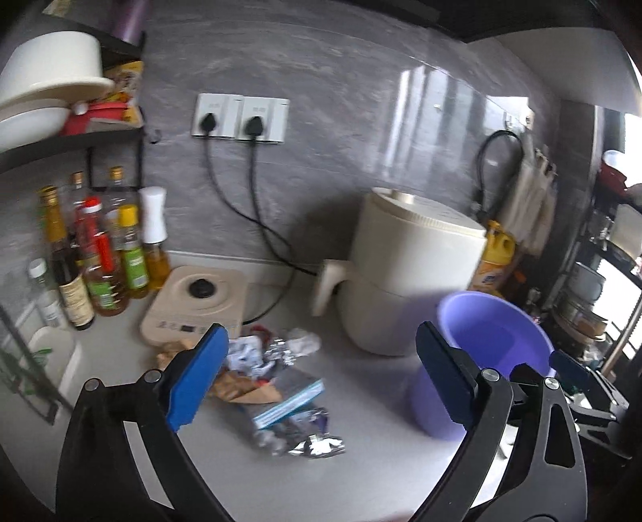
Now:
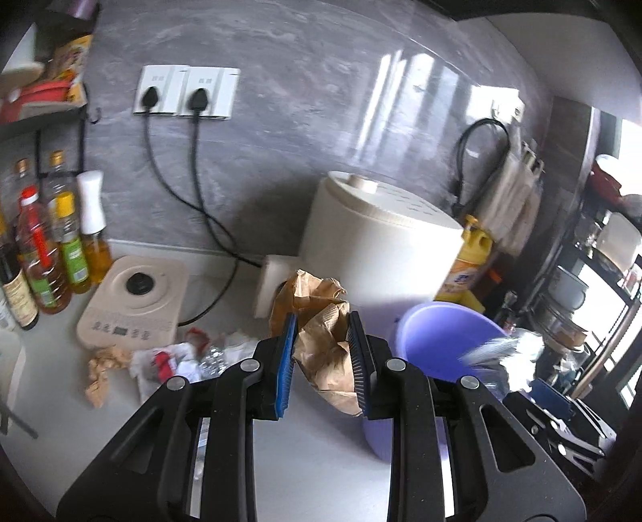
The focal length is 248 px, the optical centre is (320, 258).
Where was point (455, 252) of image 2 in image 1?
[481, 248]
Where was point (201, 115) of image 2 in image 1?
[257, 139]
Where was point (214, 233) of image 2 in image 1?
[271, 244]
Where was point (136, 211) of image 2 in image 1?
[195, 224]
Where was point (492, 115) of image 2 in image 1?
[505, 127]
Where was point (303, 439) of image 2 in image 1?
[360, 416]
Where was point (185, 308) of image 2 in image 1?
[247, 309]
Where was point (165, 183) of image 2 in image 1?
[225, 199]
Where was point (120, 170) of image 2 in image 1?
[180, 187]
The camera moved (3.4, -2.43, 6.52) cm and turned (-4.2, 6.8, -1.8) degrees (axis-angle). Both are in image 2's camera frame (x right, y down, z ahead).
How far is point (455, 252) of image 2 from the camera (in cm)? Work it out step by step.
Same point in image 1: (481, 248)
Lens distortion: too large to triangulate
Estimated depth ≈ 29.6 cm
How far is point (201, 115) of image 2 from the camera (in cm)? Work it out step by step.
Same point in image 1: (257, 139)
Lens distortion: too large to triangulate
Estimated depth ≈ 31.1 cm
